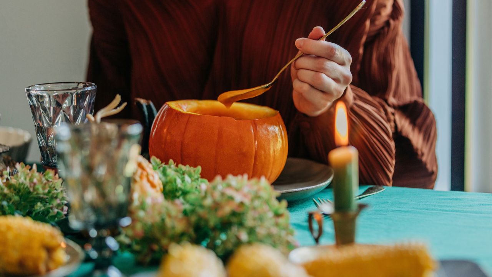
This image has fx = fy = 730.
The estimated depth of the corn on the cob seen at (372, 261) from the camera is 69.8 cm.
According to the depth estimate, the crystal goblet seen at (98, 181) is 71.1 cm from the camera.
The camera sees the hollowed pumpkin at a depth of 104.2 cm.
